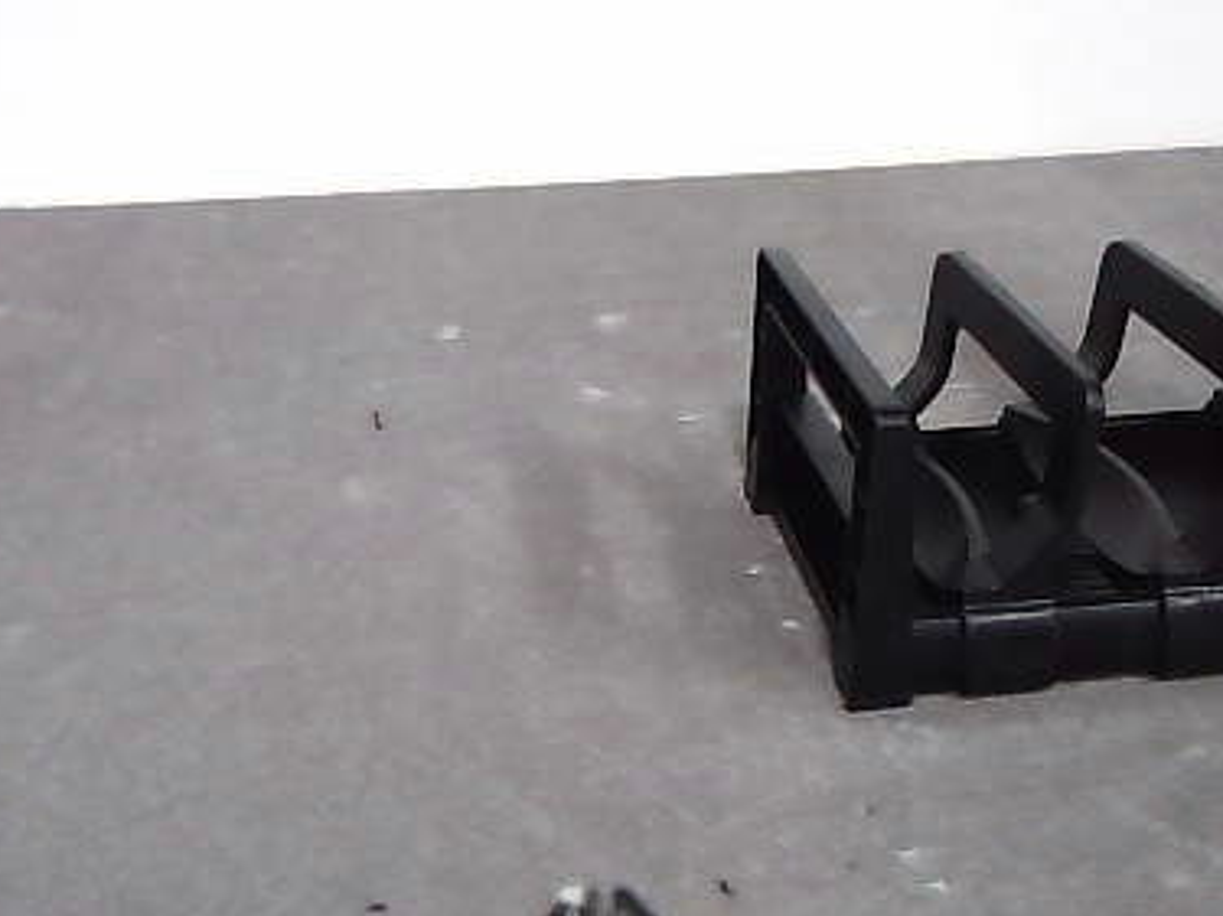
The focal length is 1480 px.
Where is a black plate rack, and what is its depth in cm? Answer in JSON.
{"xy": [1035, 549], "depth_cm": 36.5}
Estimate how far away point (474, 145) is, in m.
0.750
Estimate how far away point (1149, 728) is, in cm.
35.8
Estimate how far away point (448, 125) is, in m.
0.743
